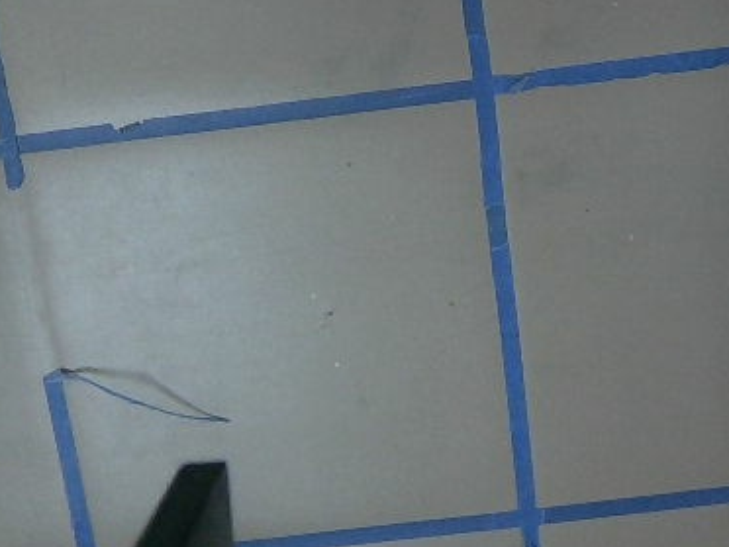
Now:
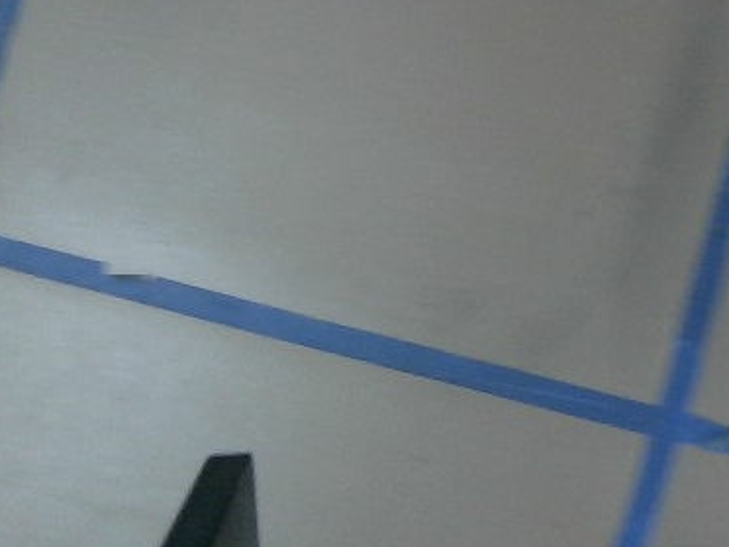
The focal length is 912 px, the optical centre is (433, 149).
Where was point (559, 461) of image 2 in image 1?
[428, 134]
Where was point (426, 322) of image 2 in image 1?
[318, 83]
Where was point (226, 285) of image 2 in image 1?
[190, 107]
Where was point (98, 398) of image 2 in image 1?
[144, 205]
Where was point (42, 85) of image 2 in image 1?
[27, 30]
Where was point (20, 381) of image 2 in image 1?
[93, 213]
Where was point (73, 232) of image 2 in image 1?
[86, 112]
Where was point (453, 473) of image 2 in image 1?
[370, 165]
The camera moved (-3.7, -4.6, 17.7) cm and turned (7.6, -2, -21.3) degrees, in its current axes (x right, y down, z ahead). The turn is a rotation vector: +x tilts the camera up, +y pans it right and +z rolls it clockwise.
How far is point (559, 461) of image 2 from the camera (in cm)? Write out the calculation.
In image 1: (428, 134)
Lens distortion: small
With the camera's turn undone = (428, 134) rotated by (-7.6, 2, 21.3) degrees = (443, 258)
Disparity in y = 258 - 461 = -203 px
Pixels from centre = 258 - 149 = 109 px
Depth = (focal length · move down - pixels from centre · move ahead) / disparity = (912 · (-4.6) - 109 · 17.7) / (-203) = (-4195.2 - 1929.3) / (-203) = -6124.5 / (-203) = 30.2 cm
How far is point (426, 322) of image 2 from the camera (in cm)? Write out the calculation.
In image 1: (318, 83)
Lens distortion: small
With the camera's turn undone = (318, 83) rotated by (-7.6, 2, 21.3) degrees = (359, 170)
Disparity in y = 170 - 322 = -152 px
Pixels from centre = 170 - 149 = 21 px
Depth = (focal length · move down - pixels from centre · move ahead) / disparity = (912 · (-4.6) - 21 · 17.7) / (-152) = (-4195.2 - 371.7) / (-152) = -4566.9 / (-152) = 30.0 cm
